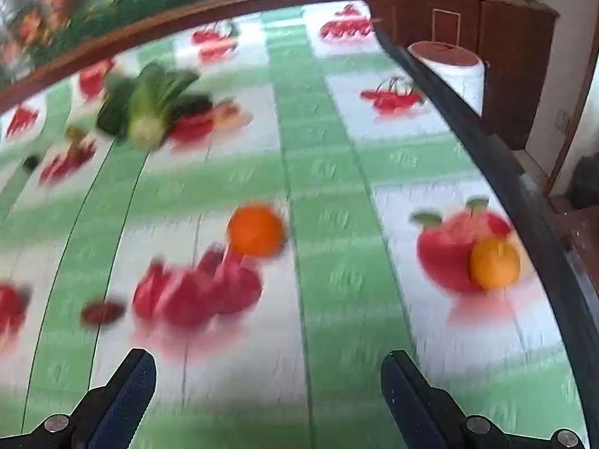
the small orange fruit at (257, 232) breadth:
3.5 centimetres.
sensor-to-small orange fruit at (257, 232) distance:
19.8 centimetres.
